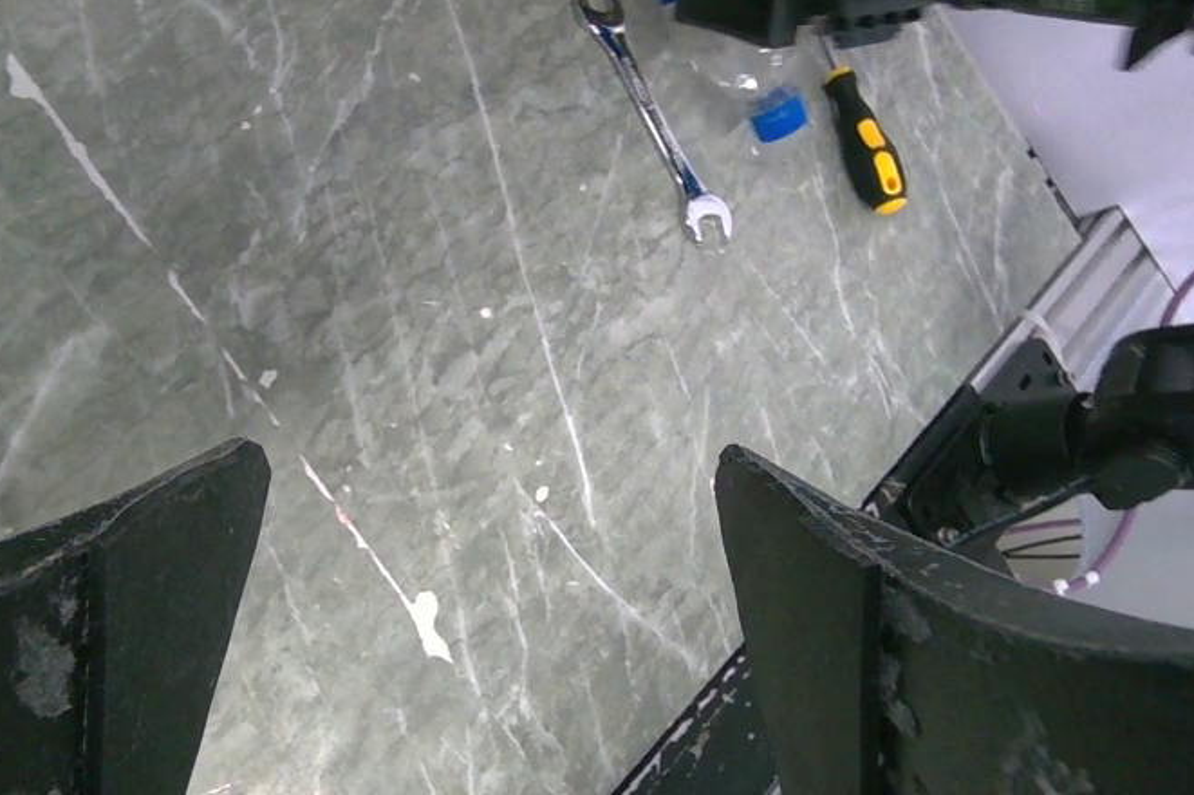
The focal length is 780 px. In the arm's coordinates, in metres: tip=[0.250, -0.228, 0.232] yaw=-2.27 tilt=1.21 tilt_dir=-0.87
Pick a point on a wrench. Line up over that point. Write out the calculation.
Wrench: pixel (598, 22)
Where the gripper would land: (306, 534)
Gap right in the picture ~ 0.142 m
Gap up in the picture ~ 0.304 m
Picture right, in the arm's axes = (cos(yaw), sin(yaw)) = (cos(-2.27), sin(-2.27)) = (-0.644, -0.765)
Picture up, in the arm's axes = (-sin(yaw), cos(yaw)) = (0.765, -0.644)
Move = gap right * picture right + gap up * picture up = 0.142 * (-0.644, -0.765) + 0.304 * (0.765, -0.644) = (0.141, -0.304) m
Goal = tip + move = (0.250, -0.228) + (0.141, -0.304) = (0.391, -0.532) m
Distance to move = sqrt(0.141**2 + (-0.304)**2) = 0.335 m
Lined up before the move (within 0.02 m)? 0.335 >= 0.02, so no
